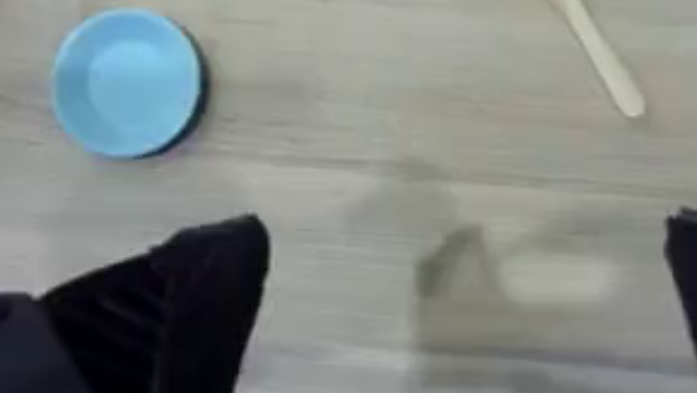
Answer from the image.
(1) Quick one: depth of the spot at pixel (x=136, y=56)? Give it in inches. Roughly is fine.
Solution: Approximately 19 inches.
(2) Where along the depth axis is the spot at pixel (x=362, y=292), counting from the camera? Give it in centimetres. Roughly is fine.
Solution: Estimated at 46 centimetres.
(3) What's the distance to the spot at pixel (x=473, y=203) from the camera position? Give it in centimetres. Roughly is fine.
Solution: Maybe 45 centimetres.
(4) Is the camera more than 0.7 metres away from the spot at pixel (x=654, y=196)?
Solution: No
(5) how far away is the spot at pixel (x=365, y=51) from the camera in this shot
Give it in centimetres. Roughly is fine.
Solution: About 47 centimetres from the camera.
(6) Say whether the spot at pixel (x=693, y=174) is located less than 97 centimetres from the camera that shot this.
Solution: Yes
